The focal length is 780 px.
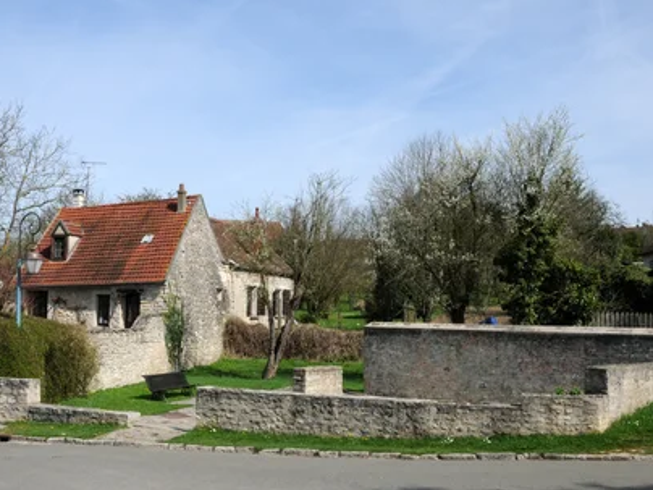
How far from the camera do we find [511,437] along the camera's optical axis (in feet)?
49.4

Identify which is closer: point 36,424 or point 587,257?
point 36,424

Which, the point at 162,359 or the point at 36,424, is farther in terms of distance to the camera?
the point at 162,359

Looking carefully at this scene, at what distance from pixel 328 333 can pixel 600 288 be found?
12.0 metres

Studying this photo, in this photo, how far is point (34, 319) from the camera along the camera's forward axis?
23.4m

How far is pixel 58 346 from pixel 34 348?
1076 mm

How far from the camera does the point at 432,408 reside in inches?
615

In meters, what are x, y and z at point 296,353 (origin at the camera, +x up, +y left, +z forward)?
(-5.13, 1.42, 36.85)

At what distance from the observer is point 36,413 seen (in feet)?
65.7

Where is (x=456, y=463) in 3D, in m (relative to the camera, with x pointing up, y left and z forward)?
(-3.77, -2.24, 13.60)

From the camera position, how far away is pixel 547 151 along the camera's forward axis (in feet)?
120

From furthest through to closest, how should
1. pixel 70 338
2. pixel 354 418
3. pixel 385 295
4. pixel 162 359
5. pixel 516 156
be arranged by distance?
pixel 385 295
pixel 516 156
pixel 162 359
pixel 70 338
pixel 354 418

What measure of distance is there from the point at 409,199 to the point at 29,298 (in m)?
19.4

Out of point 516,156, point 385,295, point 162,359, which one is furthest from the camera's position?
point 385,295

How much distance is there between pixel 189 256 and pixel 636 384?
21830 millimetres

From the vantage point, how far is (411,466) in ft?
43.9

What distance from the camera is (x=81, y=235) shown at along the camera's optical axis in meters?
36.1

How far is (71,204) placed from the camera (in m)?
44.4

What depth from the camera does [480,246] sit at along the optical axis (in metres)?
36.1

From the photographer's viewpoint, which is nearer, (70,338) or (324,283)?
(70,338)

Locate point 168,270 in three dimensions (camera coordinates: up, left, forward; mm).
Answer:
(-1079, 6575, 32215)

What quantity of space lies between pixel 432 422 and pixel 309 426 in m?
2.67

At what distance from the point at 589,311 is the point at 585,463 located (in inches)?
680
